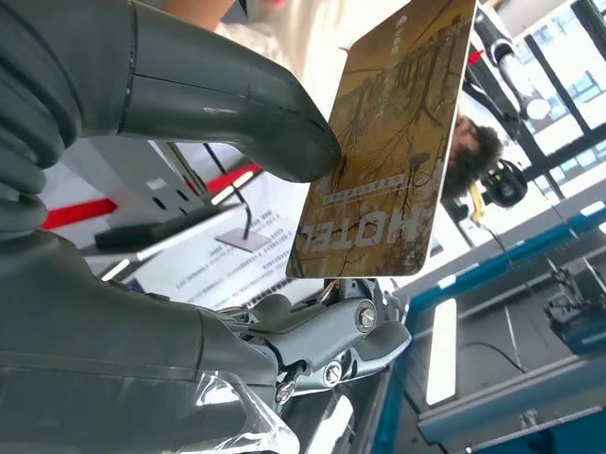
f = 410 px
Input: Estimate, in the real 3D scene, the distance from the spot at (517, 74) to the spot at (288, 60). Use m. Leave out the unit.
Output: 1.238
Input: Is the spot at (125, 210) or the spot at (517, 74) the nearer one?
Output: spot at (125, 210)
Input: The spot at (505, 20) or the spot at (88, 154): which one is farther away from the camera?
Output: spot at (505, 20)
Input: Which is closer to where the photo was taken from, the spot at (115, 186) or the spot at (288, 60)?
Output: spot at (288, 60)
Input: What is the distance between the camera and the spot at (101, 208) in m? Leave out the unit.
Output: 1.157
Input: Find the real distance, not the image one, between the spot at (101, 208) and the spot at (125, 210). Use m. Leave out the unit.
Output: 0.064
